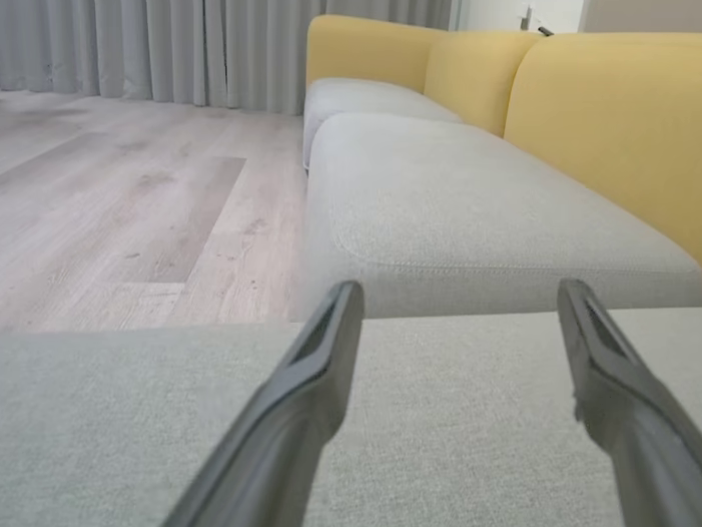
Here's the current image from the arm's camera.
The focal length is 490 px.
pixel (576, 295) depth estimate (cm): 9.3
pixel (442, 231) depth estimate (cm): 61.1
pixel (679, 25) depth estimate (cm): 113.1
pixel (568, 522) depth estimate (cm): 19.6
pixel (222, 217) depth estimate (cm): 158.4
